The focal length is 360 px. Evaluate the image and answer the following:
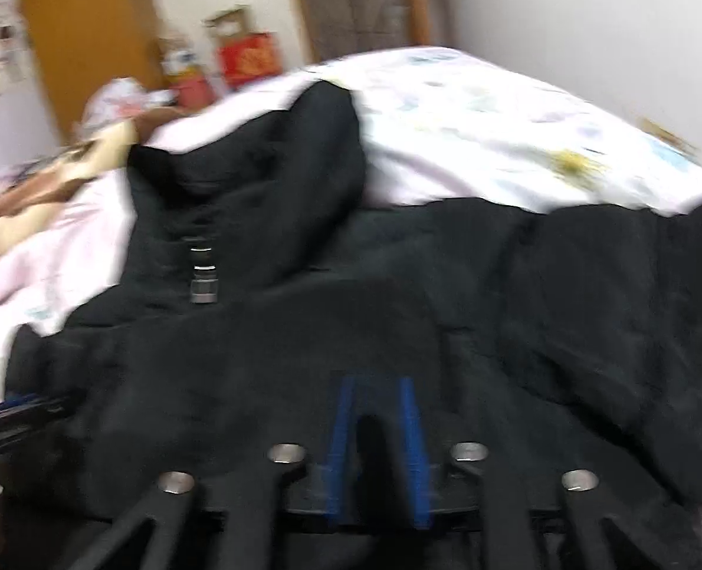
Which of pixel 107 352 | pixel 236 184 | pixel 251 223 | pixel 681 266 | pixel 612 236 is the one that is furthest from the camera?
pixel 236 184

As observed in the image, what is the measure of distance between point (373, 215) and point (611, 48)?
4.055 feet

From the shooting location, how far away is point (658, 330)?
112 mm

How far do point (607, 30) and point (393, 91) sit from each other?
0.954 metres

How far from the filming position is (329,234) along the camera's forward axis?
0.262m

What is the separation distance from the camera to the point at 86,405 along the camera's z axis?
0.180 metres

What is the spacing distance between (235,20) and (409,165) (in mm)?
2401

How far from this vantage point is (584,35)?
0.874 m

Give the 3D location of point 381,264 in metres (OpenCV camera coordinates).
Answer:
(0.019, -0.012, 0.223)

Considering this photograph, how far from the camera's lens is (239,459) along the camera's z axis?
14.5 cm

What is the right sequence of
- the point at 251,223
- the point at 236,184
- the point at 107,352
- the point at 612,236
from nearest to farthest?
the point at 612,236 → the point at 107,352 → the point at 251,223 → the point at 236,184

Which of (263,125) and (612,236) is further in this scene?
(263,125)

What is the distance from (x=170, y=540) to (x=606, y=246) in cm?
21.1

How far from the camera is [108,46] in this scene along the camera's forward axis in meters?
1.464

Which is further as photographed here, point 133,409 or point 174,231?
point 174,231

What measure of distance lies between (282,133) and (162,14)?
258.4cm

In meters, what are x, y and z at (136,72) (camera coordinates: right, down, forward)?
(-1.319, -1.286, 1.633)

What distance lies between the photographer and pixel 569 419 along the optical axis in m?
0.129

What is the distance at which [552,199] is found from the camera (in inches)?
9.13

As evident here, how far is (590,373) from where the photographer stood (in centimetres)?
12.0

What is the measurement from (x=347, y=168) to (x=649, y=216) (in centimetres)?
21.6

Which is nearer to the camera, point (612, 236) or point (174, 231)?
point (612, 236)

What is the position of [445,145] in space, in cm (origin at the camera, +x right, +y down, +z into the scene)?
(9.3, -14.1, 33.9)
